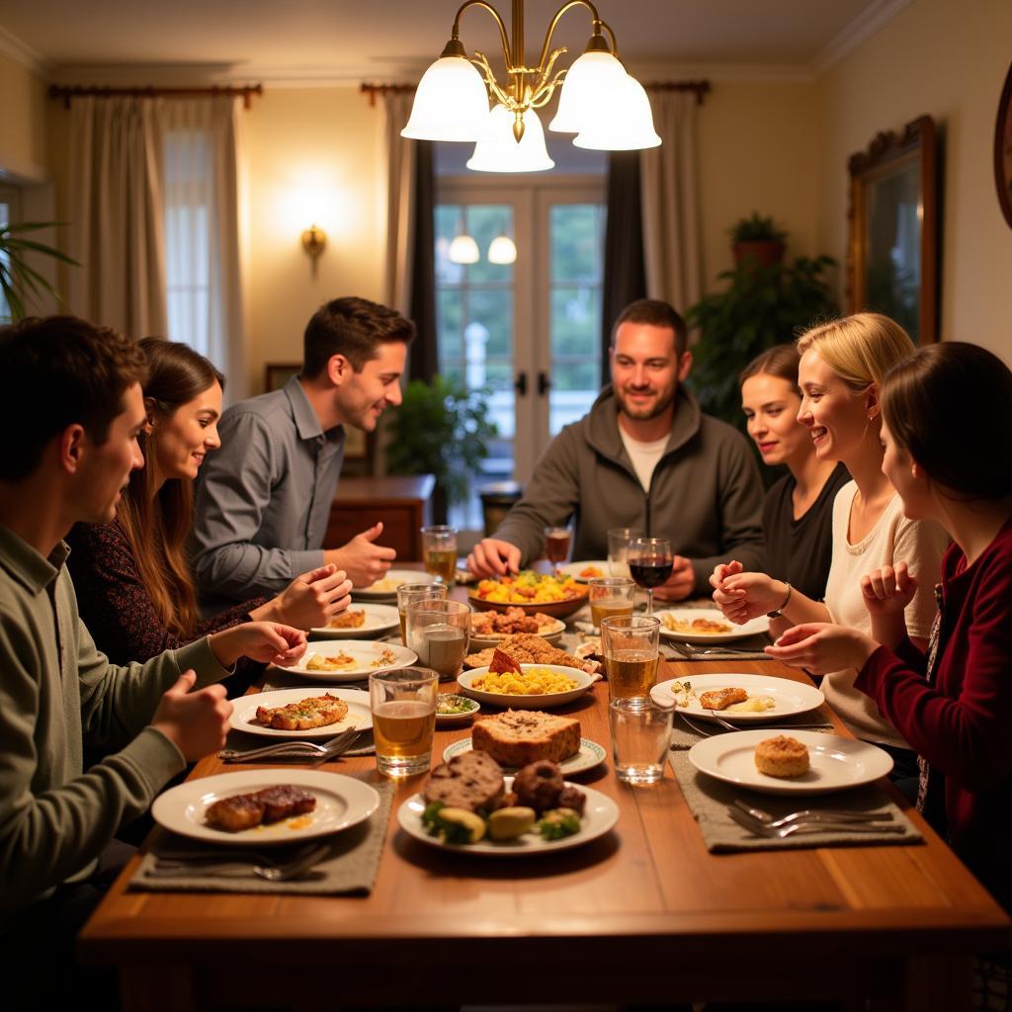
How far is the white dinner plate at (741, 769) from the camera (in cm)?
148.6
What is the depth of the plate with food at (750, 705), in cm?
178.8
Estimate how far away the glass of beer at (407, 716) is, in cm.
150.2
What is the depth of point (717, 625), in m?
2.328
